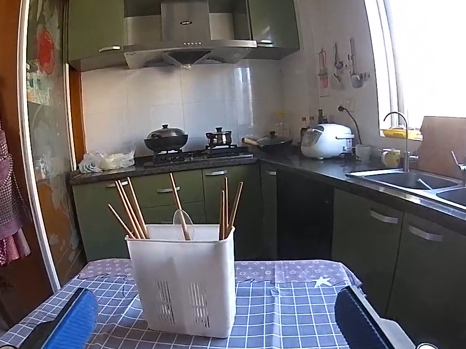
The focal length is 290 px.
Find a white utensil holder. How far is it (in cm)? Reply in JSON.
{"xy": [184, 280], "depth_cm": 37.9}
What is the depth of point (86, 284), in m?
0.58
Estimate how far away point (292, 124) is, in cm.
229.7
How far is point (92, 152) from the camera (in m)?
1.97
